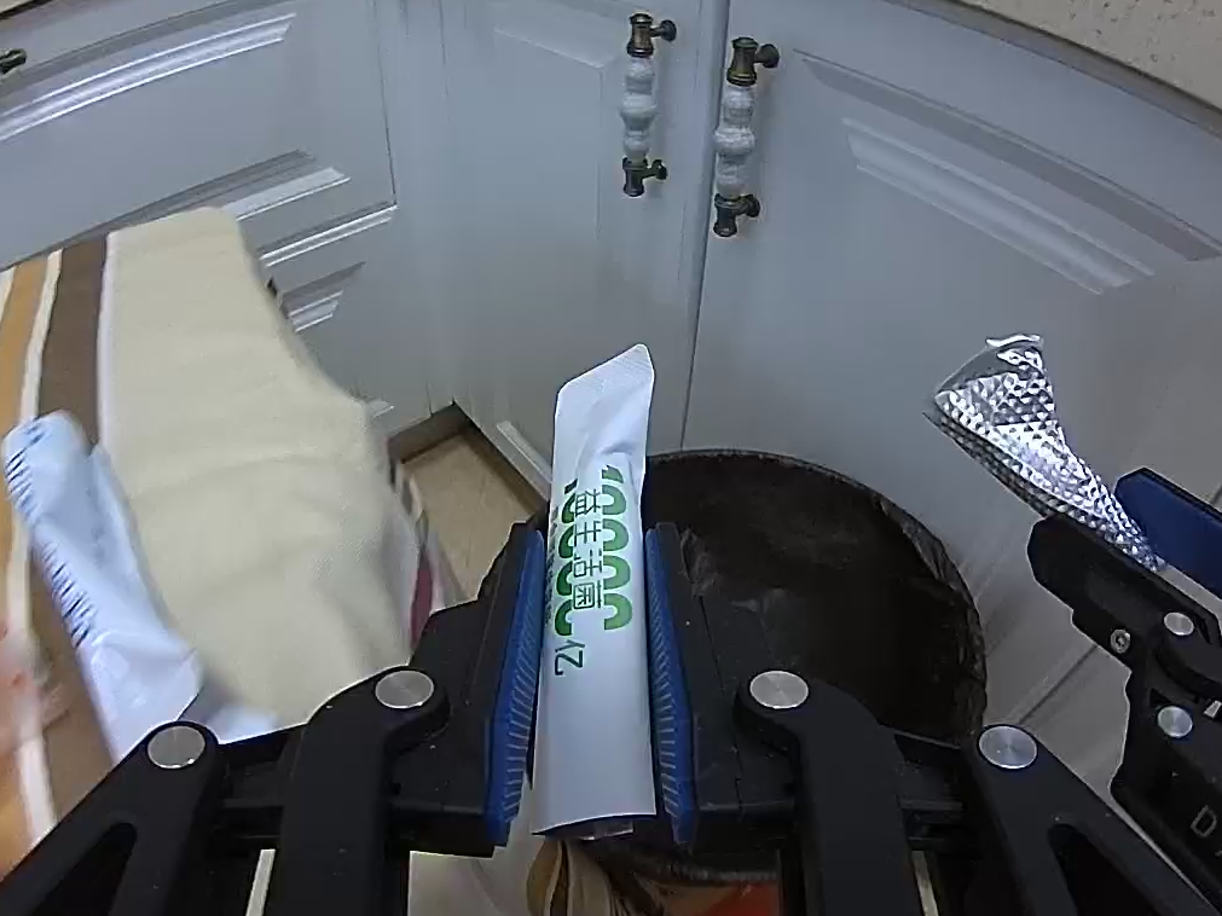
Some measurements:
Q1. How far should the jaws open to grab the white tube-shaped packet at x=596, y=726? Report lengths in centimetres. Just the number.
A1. 1.5

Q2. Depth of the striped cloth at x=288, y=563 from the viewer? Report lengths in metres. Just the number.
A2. 0.185

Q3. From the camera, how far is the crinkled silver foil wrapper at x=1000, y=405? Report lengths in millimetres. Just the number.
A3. 158

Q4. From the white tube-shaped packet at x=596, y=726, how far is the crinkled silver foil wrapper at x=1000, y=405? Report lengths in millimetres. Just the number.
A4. 122

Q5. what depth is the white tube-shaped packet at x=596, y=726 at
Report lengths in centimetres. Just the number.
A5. 9.4

